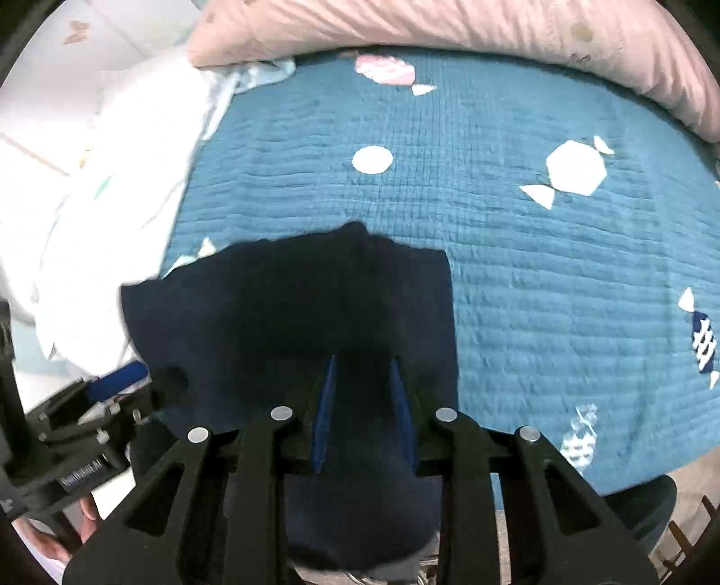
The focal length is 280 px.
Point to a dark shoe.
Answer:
(639, 499)

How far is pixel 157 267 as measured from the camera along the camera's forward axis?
1.114 ft

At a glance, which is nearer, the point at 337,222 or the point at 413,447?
the point at 413,447

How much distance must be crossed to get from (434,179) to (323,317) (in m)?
0.167

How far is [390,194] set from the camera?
25.6 cm

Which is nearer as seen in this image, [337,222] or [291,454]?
[291,454]

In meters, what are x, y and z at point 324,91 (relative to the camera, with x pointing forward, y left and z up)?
(0.300, 0.047, 0.271)

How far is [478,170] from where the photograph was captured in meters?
0.236

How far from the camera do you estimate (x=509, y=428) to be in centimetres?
20.1

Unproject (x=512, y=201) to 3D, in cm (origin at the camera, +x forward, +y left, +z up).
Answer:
(22.4, -14.7, 8.5)

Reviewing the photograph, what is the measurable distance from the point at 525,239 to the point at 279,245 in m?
0.236

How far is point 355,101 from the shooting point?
0.930 ft

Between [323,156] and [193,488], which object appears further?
[323,156]

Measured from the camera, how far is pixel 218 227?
313 mm

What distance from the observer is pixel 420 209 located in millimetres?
247

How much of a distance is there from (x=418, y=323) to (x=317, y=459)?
164 millimetres

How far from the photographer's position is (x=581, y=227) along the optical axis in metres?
0.201

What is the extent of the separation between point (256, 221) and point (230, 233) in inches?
1.61
